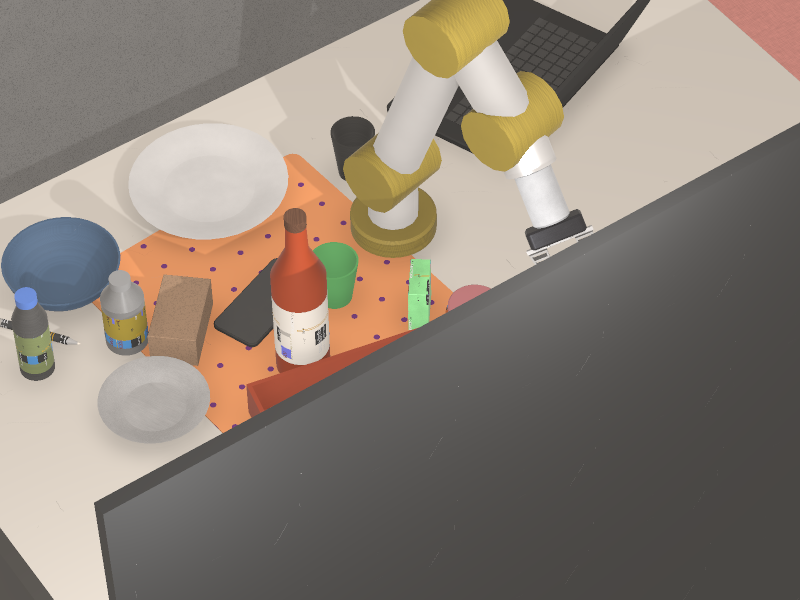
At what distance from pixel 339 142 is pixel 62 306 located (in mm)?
499

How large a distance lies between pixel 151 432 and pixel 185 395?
78mm

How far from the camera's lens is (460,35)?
360.6 cm

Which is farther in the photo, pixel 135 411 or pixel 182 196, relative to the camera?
pixel 182 196

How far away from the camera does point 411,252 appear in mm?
4026

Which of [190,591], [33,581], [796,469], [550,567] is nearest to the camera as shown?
[190,591]

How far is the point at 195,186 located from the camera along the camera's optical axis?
4.123 metres

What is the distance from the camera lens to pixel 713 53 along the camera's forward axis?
4305 millimetres

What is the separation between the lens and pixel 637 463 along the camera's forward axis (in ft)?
12.266

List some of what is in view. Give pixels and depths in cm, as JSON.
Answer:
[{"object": "plate", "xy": [208, 181], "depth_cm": 412.9}, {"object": "box", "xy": [181, 318], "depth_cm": 388.7}]

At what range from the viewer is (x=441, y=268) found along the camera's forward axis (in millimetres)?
4020

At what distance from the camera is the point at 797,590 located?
4310 mm

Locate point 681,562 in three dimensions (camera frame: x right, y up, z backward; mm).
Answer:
(404, -377, -4008)

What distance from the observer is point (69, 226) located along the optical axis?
4.027 metres

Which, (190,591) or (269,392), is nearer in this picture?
(190,591)

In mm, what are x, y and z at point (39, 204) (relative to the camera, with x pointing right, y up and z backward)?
(-531, 141, -4111)

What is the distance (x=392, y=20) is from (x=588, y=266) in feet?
3.652

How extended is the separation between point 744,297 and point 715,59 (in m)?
0.768
